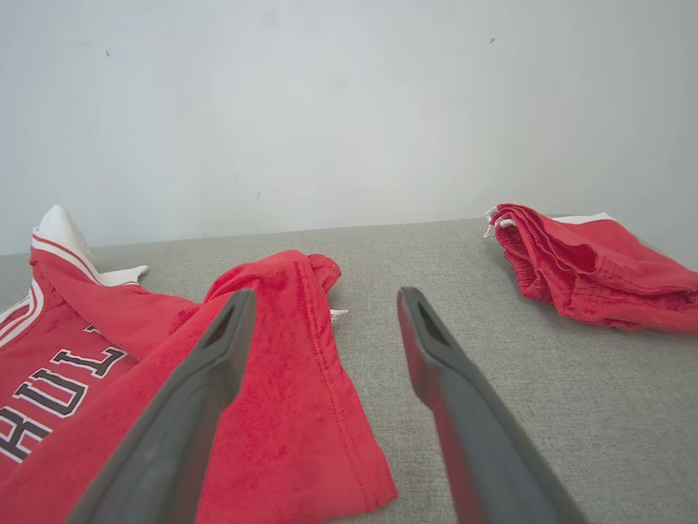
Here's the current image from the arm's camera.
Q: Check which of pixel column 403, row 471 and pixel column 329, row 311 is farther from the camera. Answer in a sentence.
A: I think pixel column 329, row 311.
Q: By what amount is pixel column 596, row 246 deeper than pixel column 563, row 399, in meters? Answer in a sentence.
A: I'd say 0.035 metres.
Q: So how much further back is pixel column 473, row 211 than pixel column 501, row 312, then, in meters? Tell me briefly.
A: by 0.360 metres
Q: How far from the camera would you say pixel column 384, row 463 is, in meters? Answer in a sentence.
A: I'd say 0.183 metres.
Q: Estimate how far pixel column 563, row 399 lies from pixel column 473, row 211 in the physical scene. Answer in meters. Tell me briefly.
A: Around 0.476 metres, point to point.
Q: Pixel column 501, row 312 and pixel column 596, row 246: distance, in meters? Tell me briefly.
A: approx 0.081 metres
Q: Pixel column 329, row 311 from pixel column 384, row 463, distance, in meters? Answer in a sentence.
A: I'd say 0.112 metres.
